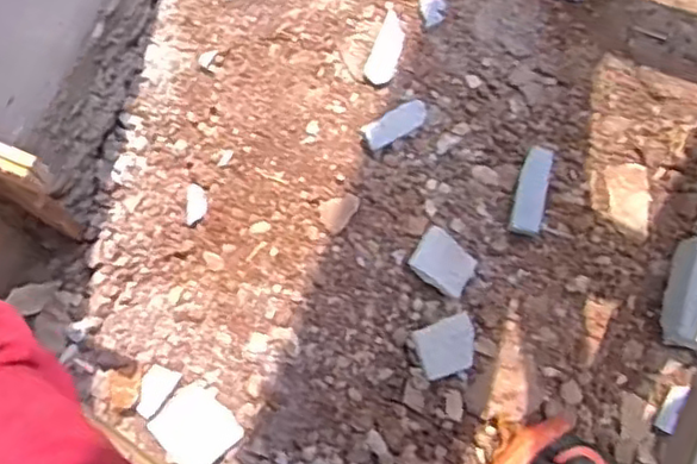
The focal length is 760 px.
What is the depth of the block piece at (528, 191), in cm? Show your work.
Opposite edges: (540, 146), (523, 235)
Actual size ≈ 9.1 cm
Size in the image = sqrt((540 - 523)^2 + (235 - 146)^2) = 91 px
Distance from the camera = focal length * actual size / size in the image = 760 * 9.1 / 91 = 76.0 cm
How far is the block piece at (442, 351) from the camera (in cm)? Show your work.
Opposite edges: (414, 353), (475, 331)
Actual size ≈ 6.3 cm
Size in the image = sqrt((475 - 414)^2 + (353 - 331)^2) = 65 px
Distance from the camera = focal length * actual size / size in the image = 760 * 6.3 / 65 = 73.7 cm
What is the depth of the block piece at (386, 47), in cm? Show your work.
Opposite edges: (396, 13), (368, 83)
Actual size ≈ 7.7 cm
Size in the image = sqrt((396 - 368)^2 + (83 - 13)^2) = 75 px
Distance from the camera = focal length * actual size / size in the image = 760 * 7.7 / 75 = 78.0 cm
